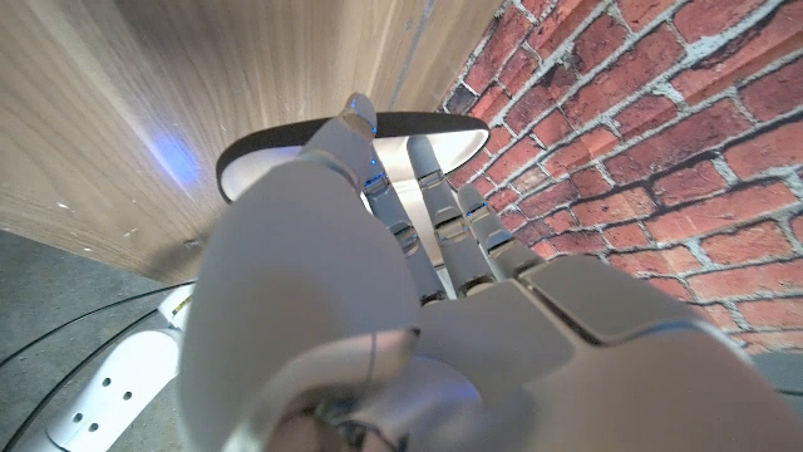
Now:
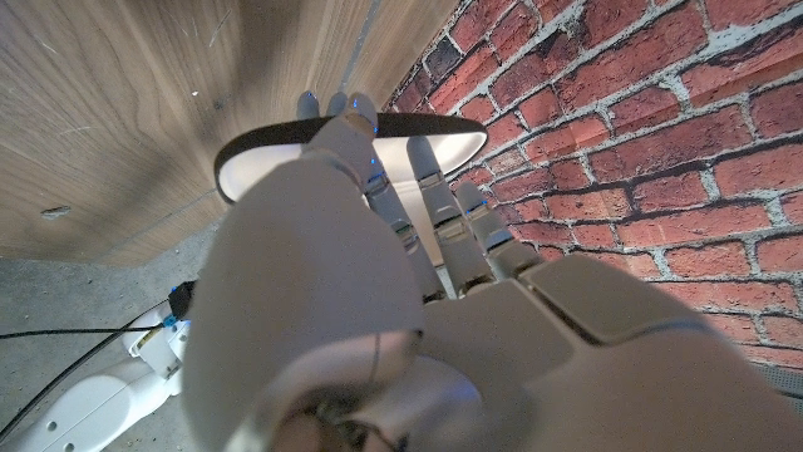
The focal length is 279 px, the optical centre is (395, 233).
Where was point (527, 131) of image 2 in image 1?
[544, 149]
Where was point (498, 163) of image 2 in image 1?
[522, 182]
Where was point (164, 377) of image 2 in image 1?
hidden
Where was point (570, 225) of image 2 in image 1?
[600, 230]
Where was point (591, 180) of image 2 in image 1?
[611, 183]
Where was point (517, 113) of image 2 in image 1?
[532, 136]
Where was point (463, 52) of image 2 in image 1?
[477, 93]
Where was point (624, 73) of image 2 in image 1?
[619, 88]
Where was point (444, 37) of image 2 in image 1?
[460, 84]
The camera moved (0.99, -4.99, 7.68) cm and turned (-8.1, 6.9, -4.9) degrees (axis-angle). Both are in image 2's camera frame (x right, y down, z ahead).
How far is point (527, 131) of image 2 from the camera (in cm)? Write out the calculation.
In image 1: (544, 149)
Lens distortion: small, but non-square pixels can throw off triangulation
Depth by eye ≈ 61.0 cm
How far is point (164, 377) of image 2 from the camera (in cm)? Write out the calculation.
In image 1: hidden, so can't triangulate
Depth by eye ≈ 30.1 cm
